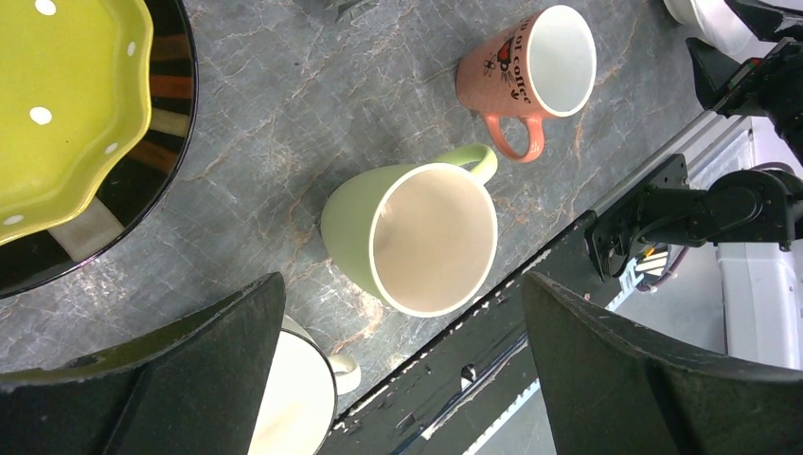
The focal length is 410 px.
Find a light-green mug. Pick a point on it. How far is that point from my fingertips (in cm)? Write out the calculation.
Where the fingertips would meet: pixel (402, 280), depth ≈ 14.9 cm
Light-green mug: pixel (408, 218), depth ≈ 29.0 cm
Forward = object depth - fingertip depth = 29.0 - 14.9 = 14.1 cm
Right of the fingertips ≈ 0.2 cm
Down from the fingertips ≈ -2.6 cm
Total distance = sqrt(forward^2 + right^2 + down^2) = sqrt(14.1^2 + 0.2^2 + (-2.6)^2) = 14.3 cm
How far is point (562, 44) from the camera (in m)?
0.283
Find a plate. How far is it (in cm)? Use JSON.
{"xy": [51, 251], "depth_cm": 19.4}
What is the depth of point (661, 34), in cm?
47.0
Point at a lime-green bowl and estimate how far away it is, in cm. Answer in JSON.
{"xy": [74, 43], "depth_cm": 18.7}
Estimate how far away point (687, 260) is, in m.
0.558
